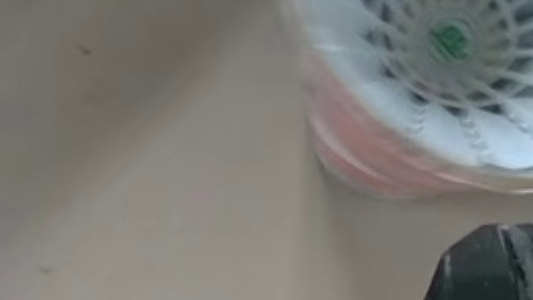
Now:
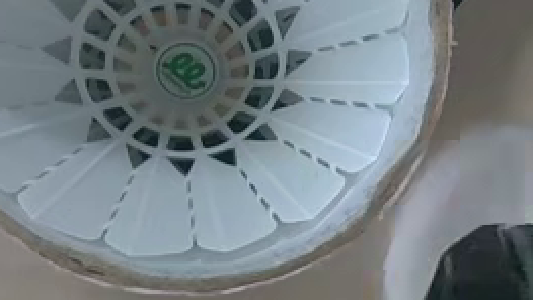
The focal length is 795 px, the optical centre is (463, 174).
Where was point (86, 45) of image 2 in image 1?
moved
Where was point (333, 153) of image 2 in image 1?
moved
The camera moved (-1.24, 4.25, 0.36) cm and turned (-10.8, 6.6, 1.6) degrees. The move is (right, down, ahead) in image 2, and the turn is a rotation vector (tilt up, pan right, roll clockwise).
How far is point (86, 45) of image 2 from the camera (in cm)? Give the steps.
Same point in image 1: it moved, so can't triangulate
Depth by eye ~ 11.3 cm
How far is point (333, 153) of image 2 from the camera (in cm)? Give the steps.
Same point in image 1: it moved, so can't triangulate
Depth by eye ~ 11.4 cm
